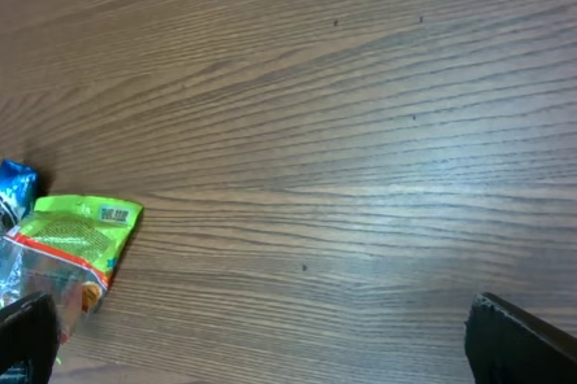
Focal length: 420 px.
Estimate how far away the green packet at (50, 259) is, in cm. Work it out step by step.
Real span ≈ 10.2 cm
Edges: (1, 238), (108, 285)
Span in pixels = √((108 - 1)² + (285 - 238)²) = 117 px
Distance = focal length × real span / span in pixels = 420 × 10.2 / 117 = 36.6 cm
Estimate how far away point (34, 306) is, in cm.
8.6
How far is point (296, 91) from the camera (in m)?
0.357
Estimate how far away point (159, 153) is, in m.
0.408
